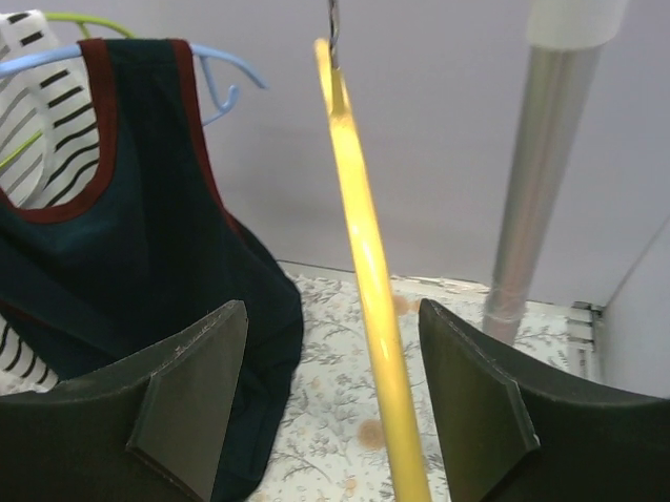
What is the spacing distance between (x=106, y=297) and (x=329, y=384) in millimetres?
333

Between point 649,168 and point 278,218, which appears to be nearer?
point 649,168

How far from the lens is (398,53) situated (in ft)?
1.44

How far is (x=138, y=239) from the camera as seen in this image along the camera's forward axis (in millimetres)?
365

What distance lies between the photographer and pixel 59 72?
398mm

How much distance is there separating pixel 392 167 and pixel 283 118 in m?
0.16

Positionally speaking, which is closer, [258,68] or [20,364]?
[20,364]

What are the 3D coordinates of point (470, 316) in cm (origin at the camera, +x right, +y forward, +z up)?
(21.0, 63.8, -10.2)

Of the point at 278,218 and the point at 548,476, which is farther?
the point at 278,218

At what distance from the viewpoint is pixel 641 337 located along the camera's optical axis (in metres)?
0.50

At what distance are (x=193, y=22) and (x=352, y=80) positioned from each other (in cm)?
19.5

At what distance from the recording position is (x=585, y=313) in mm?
629

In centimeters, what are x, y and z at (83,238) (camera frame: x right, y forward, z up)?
(-19.5, 31.8, 0.9)

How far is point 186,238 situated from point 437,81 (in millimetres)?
314

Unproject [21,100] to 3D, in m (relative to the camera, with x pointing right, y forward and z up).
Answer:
(-0.290, 0.380, 0.139)

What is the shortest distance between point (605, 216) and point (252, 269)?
43.8cm

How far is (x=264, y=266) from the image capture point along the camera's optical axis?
49.9cm

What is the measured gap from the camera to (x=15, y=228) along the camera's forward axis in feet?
0.94

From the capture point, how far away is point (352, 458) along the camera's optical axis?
52.9cm

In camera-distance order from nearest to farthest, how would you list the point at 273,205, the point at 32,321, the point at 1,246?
the point at 1,246 → the point at 32,321 → the point at 273,205

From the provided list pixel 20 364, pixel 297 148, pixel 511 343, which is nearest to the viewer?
pixel 511 343

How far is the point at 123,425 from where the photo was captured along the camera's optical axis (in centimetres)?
6.4

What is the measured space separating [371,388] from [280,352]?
0.458 ft
